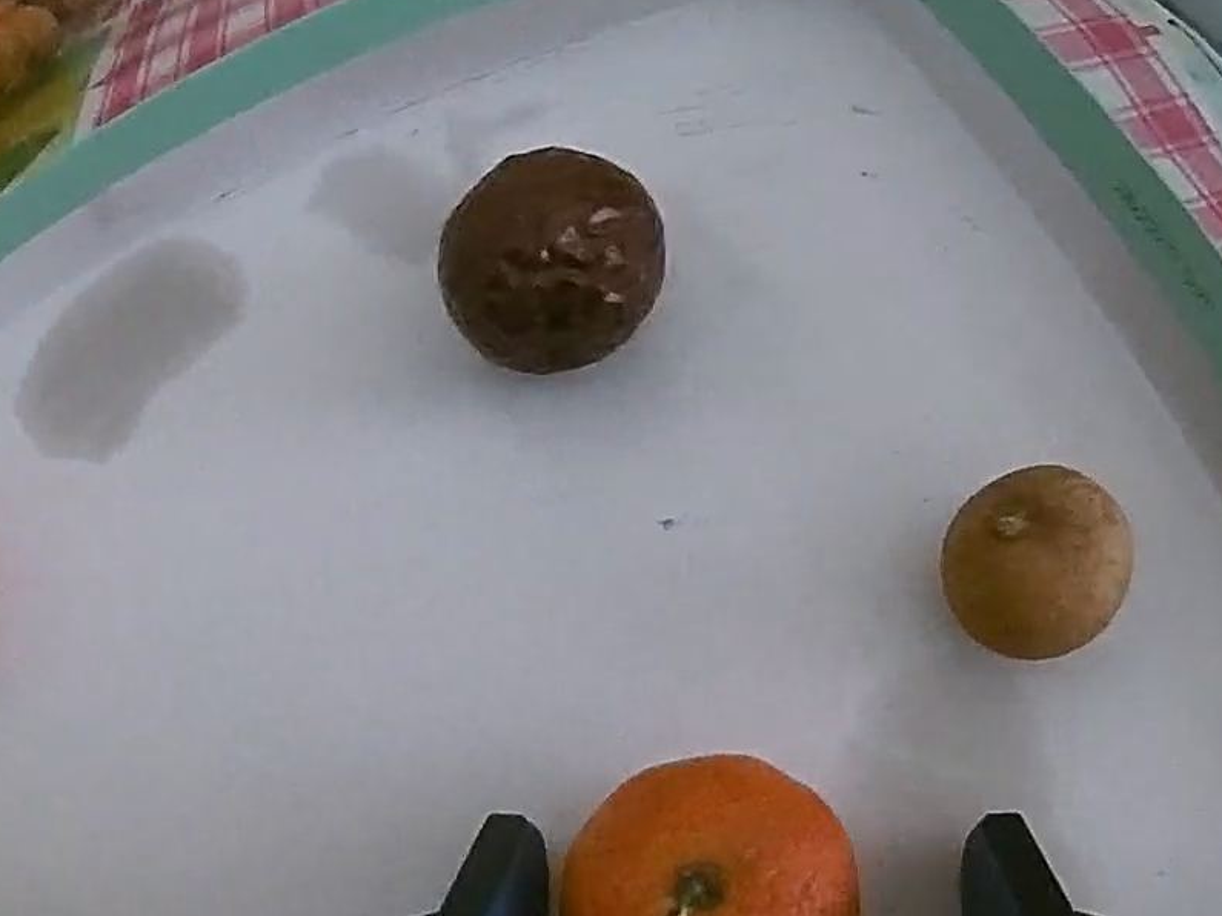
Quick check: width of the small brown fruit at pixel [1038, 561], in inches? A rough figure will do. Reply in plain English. Measured across, the small brown fruit at pixel [1038, 561] comes to 1 in.
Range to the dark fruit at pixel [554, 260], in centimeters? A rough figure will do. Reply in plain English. In this image, the depth of the dark fruit at pixel [554, 260] is roughly 12 cm.
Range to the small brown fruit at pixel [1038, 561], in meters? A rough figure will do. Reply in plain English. The z-distance from the camera to the small brown fruit at pixel [1038, 561] is 0.12 m.
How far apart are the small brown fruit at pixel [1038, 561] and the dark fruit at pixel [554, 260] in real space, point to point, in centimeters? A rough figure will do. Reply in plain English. The straight-line distance between the small brown fruit at pixel [1038, 561] and the dark fruit at pixel [554, 260] is 8 cm.
